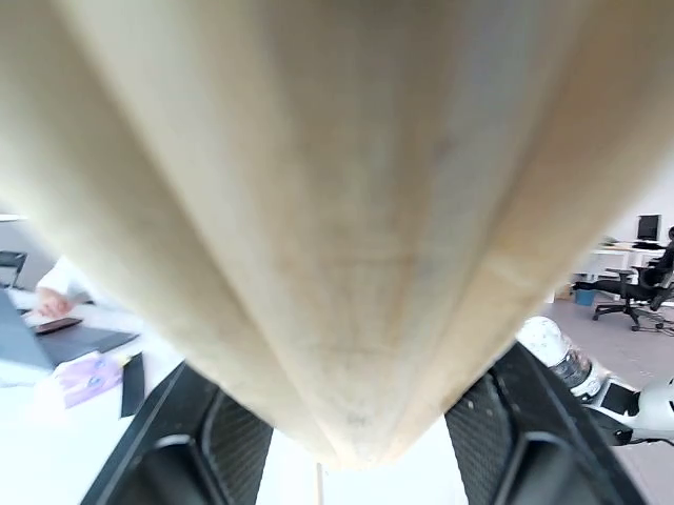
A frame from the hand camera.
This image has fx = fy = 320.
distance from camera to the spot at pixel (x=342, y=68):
42 mm
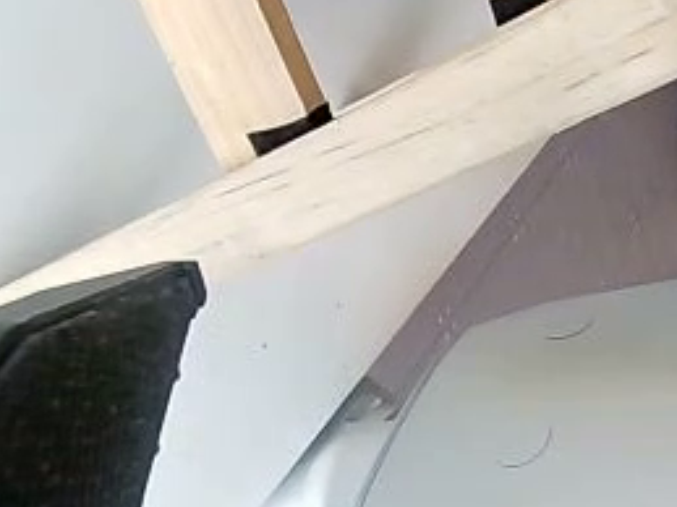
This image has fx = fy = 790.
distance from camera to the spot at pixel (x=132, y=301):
90 mm
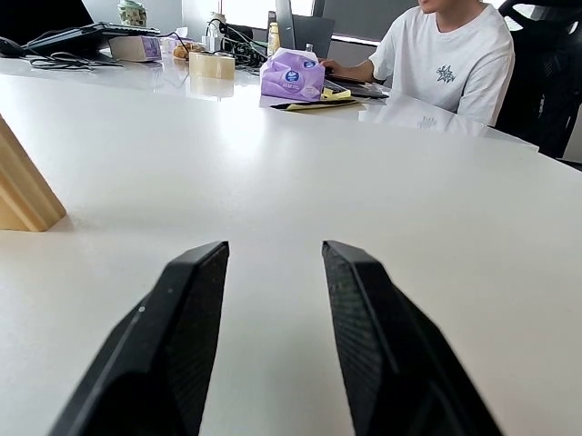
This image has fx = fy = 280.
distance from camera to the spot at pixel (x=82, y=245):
155 mm
